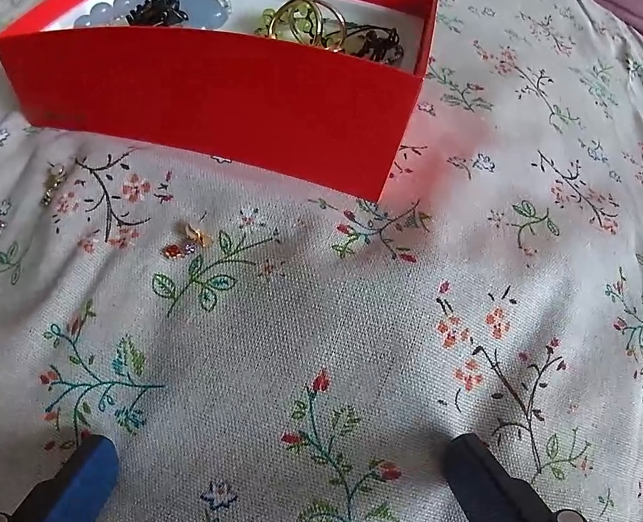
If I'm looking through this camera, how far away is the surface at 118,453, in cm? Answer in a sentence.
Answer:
The depth of the surface at 118,453 is 8.9 centimetres.
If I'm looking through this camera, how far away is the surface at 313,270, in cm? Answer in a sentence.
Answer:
The depth of the surface at 313,270 is 12.3 centimetres.
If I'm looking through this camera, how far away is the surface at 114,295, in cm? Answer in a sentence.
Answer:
The depth of the surface at 114,295 is 11.4 centimetres.
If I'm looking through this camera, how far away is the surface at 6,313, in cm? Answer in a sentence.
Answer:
The depth of the surface at 6,313 is 10.5 centimetres.
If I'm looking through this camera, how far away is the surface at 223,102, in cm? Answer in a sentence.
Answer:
The depth of the surface at 223,102 is 12.4 centimetres.
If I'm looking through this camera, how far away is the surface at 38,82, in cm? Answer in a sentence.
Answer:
The depth of the surface at 38,82 is 12.9 centimetres.
